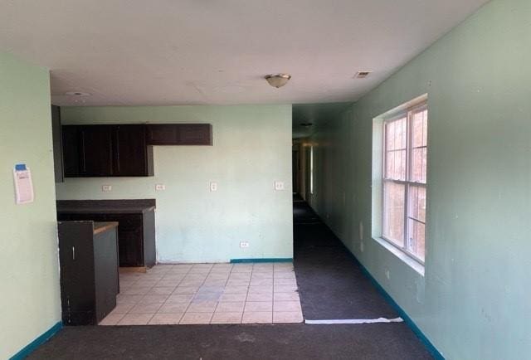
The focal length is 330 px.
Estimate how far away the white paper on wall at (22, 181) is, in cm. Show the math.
Edge pixels: (21, 163), (25, 203)
True size ≈ 31.2 cm
Apparent size = √((25 - 21)² + (203 - 163)²) = 40 px
Depth = focal length × true size / apparent size = 330 × 31.2 / 40 = 257.4 cm
